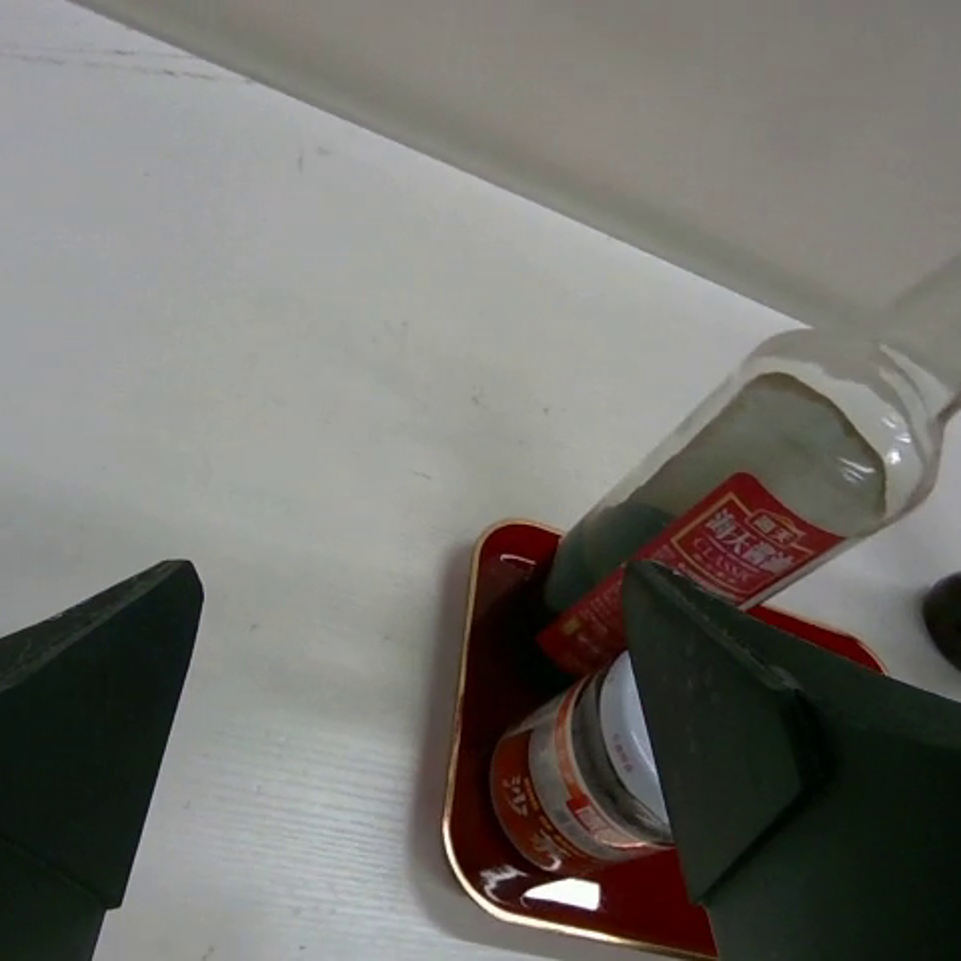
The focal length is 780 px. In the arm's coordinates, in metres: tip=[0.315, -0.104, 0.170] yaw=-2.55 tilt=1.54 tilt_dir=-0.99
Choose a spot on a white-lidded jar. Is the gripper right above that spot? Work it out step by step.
White-lidded jar: at (577, 769)
Spot straight below the gripper: (223, 804)
Error right in the picture ≈ 0.096 m
Error up in the picture ≈ 0.003 m
Picture right, in the arm's axes = (cos(yaw), sin(yaw)) = (cos(-2.55), sin(-2.55)) = (-0.830, -0.558)
Picture up, in the arm's axes = (-sin(yaw), cos(yaw)) = (0.558, -0.830)
Move = error right × picture right + error up × picture up = 0.096 × (-0.830, -0.558) + 0.003 × (0.558, -0.830) = (-0.078, -0.056) m
Target = tip + move = (0.315, -0.104) + (-0.078, -0.056) = (0.237, -0.160) m
Distance to move = √((-0.078)² + (-0.056)²) = 0.096 m
Lined up (within 0.02 m)? 0.096 ≥ 0.02, so no
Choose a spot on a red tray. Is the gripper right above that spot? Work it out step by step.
Red tray: at (477, 803)
Spot straight below the gripper: (223, 804)
Error right in the picture ≈ 0.090 m
Error up in the picture ≈ 0.007 m
Picture right, in the arm's axes = (cos(yaw), sin(yaw)) = (cos(-2.55), sin(-2.55)) = (-0.830, -0.558)
Picture up, in the arm's axes = (-sin(yaw), cos(yaw)) = (0.558, -0.830)
Move = error right × picture right + error up × picture up = 0.090 × (-0.830, -0.558) + 0.007 × (0.558, -0.830) = (-0.071, -0.056) m
Target = tip + move = (0.315, -0.104) + (-0.071, -0.056) = (0.244, -0.160) m
Distance to move = √((-0.071)² + (-0.056)²) = 0.090 m
Lined up (within 0.02 m)? 0.090 ≥ 0.02, so no
